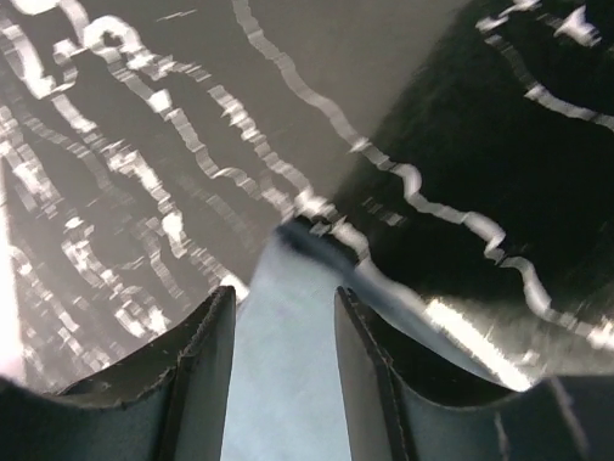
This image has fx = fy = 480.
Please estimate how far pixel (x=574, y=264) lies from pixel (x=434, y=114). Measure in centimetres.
4.6

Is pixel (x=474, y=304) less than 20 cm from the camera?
yes

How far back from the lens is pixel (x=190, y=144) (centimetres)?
17.2

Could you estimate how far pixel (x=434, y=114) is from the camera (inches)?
4.4

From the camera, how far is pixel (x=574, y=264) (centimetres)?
10.8

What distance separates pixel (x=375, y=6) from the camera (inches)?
4.3

